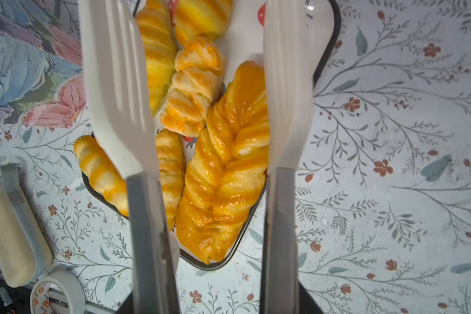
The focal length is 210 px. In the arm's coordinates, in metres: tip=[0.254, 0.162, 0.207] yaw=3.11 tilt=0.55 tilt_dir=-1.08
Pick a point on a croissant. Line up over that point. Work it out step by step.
Croissant: pixel (193, 92)
Going straight down, the gripper lands at: (217, 277)
Error right in the image ~ -0.076 m
Error up in the image ~ 0.123 m
Image right, in the arm's axes = (cos(yaw), sin(yaw)) = (cos(3.11), sin(3.11)) = (-1.000, 0.032)
Image up, in the arm's axes = (-sin(yaw), cos(yaw)) = (-0.032, -1.000)
Move = error right * image right + error up * image up = -0.076 * (-1.000, 0.032) + 0.123 * (-0.032, -1.000) = (0.072, -0.125) m
Goal = tip + move = (0.254, 0.162) + (0.072, -0.125) = (0.326, 0.037) m
Distance to move = sqrt(0.072**2 + (-0.125)**2) = 0.144 m
Lined up before the move (within 0.02 m)? 0.144 >= 0.02, so no
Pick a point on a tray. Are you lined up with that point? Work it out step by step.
Tray: pixel (240, 44)
Going straight down, the gripper lands at: (217, 277)
Error right in the image ~ -0.027 m (measured in the arm's xy plane; from this camera angle, the point appears right of the landing spot)
Error up in the image ~ 0.187 m
Image right, in the arm's axes = (cos(yaw), sin(yaw)) = (cos(3.11), sin(3.11)) = (-1.000, 0.032)
Image up, in the arm's axes = (-sin(yaw), cos(yaw)) = (-0.032, -1.000)
Move = error right * image right + error up * image up = -0.027 * (-1.000, 0.032) + 0.187 * (-0.032, -1.000) = (0.021, -0.188) m
Goal = tip + move = (0.254, 0.162) + (0.021, -0.188) = (0.275, -0.026) m
Distance to move = sqrt(0.021**2 + (-0.188)**2) = 0.189 m
Lined up (within 0.02 m)? 0.189 >= 0.02, so no
